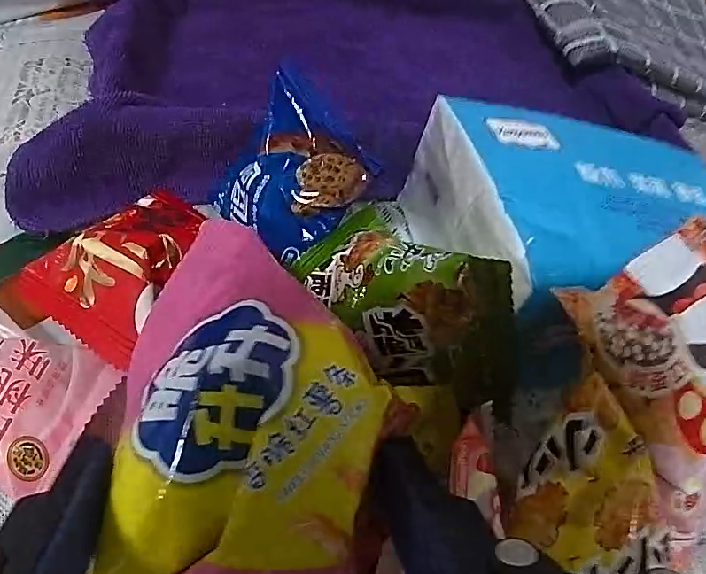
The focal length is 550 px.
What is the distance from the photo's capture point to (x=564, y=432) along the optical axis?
0.12m

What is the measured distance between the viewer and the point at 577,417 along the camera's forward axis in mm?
118

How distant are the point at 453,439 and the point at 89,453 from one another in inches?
3.33

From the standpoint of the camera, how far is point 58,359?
13.0cm

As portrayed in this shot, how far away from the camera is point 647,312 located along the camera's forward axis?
12.8 centimetres

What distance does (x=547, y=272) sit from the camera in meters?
0.14

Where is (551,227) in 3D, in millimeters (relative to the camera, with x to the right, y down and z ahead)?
(59, -18, 153)

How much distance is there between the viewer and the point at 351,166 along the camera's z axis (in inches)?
6.72

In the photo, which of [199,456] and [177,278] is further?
[177,278]

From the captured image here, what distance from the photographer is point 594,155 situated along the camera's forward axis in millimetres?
184

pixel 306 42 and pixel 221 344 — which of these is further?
pixel 306 42

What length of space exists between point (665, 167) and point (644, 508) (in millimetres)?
146

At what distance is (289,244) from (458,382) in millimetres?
74

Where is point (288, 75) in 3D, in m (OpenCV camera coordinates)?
(-0.020, -0.071, 0.174)

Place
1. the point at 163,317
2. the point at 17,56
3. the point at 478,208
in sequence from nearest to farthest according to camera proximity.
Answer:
the point at 163,317
the point at 478,208
the point at 17,56

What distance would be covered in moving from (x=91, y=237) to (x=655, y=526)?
0.18 m

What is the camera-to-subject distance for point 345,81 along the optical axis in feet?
0.92

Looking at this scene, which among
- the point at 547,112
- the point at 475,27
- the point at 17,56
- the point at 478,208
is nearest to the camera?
the point at 478,208

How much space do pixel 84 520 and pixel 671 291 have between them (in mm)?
152

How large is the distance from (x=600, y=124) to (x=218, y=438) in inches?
13.31

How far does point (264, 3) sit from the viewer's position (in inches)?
12.50

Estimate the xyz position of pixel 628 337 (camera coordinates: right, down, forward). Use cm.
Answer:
(6.8, 1.1, 12.1)
